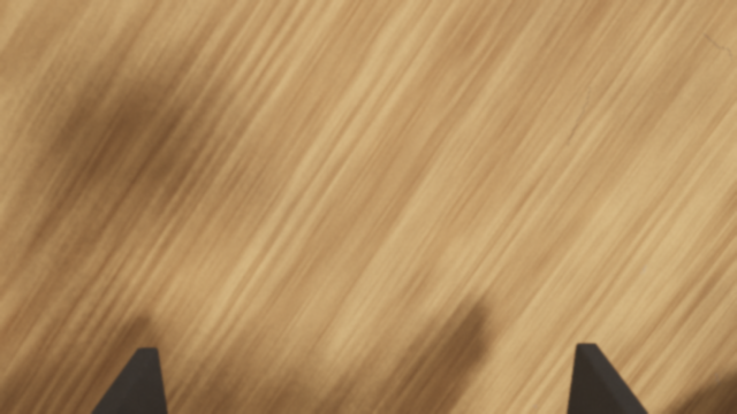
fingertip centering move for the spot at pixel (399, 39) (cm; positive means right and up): (1, 7)
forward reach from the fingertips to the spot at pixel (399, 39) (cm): 4
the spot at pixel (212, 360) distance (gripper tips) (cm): 5
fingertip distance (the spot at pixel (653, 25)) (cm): 11
